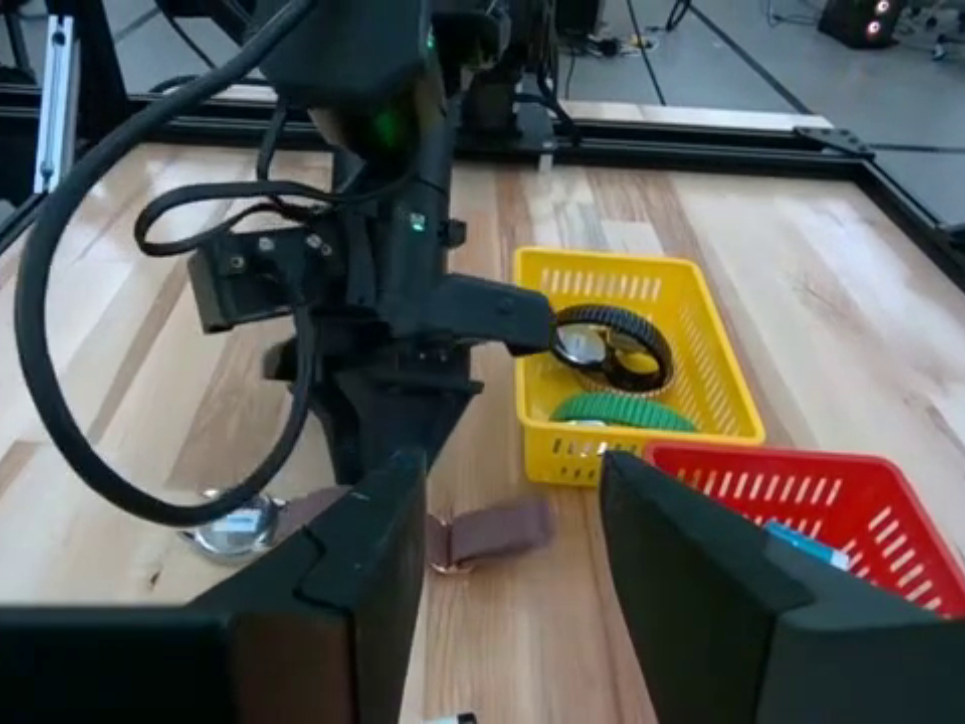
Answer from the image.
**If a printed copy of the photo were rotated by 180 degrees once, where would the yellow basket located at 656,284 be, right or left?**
left

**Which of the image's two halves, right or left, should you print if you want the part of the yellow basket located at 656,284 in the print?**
right

